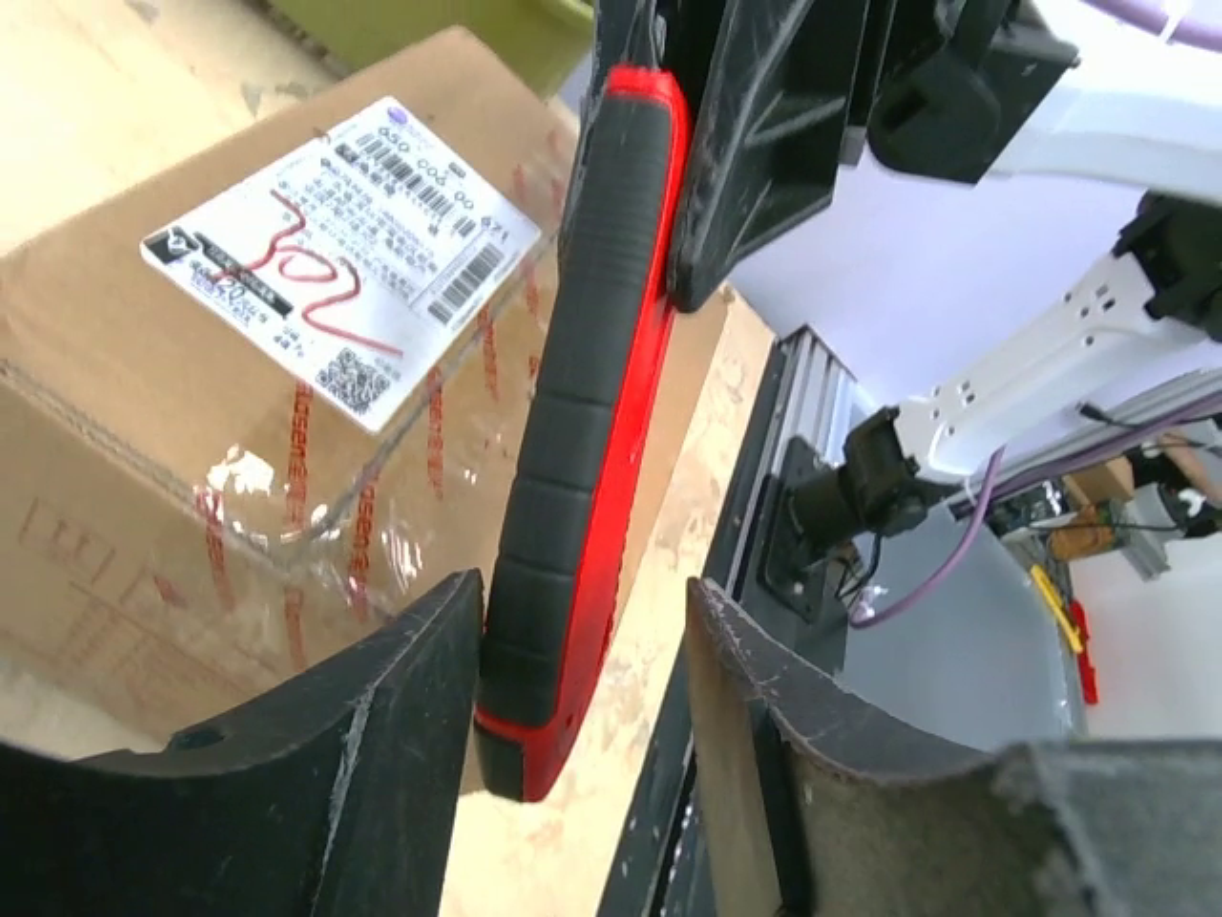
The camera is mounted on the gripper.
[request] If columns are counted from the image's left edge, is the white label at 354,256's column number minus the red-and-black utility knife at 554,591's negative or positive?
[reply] Negative.
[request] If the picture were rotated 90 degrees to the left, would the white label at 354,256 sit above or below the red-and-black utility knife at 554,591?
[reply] Below.
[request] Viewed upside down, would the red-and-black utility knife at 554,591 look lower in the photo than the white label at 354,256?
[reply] No.
